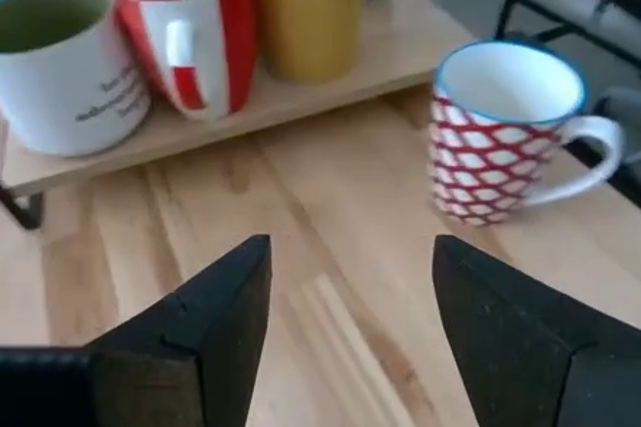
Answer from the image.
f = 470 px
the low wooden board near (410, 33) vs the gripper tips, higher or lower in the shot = higher
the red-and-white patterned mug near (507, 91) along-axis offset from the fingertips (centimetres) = 22.3
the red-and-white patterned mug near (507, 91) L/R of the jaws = right
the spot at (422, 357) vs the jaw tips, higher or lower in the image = lower
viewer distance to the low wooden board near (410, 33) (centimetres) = 43.4
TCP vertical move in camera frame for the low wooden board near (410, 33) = up
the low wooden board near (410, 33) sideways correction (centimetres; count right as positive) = 7.6
